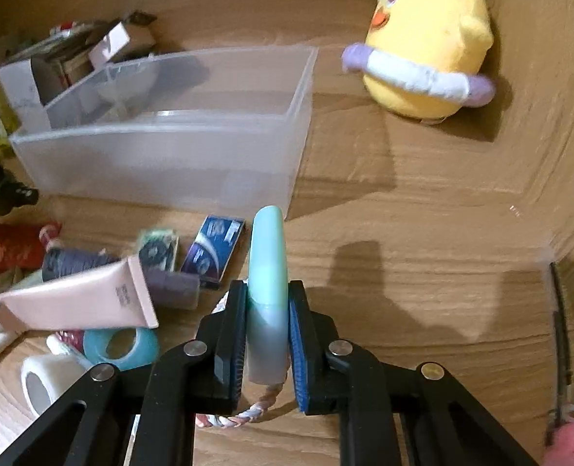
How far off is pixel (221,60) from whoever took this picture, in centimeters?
26.0 centimeters
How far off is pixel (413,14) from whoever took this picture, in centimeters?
19.2 centimeters
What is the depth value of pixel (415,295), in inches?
6.2 inches
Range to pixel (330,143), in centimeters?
26.1 centimeters
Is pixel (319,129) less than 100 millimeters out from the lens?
no
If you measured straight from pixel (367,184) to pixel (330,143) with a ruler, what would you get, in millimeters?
63 millimeters
